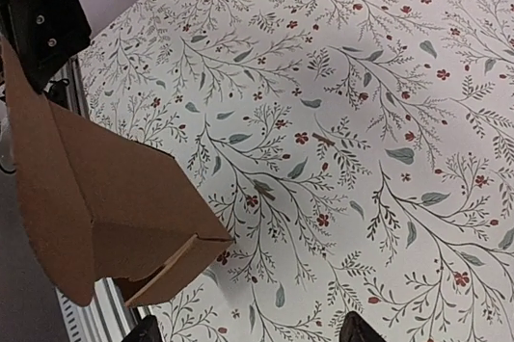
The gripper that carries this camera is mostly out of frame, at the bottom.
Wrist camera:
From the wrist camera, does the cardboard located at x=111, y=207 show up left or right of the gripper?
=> left
